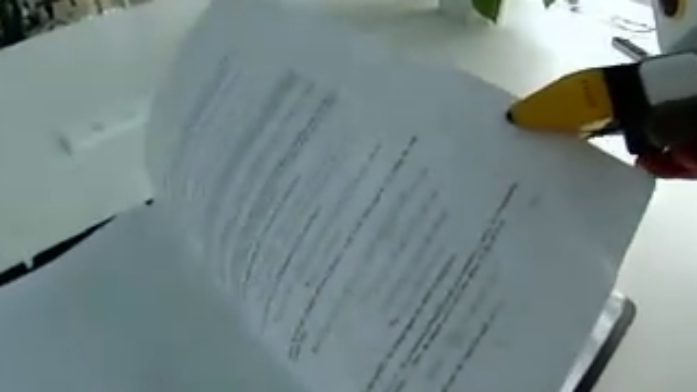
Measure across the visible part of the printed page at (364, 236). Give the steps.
Real size ≈ 17.5 cm
Endpoints: (288, 366), (462, 72)
Size in the image = √((462 - 288)² + (366 - 72)²) = 342 px
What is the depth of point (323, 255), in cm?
23.0
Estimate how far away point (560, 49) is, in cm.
73.1
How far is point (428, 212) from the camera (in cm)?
21.4
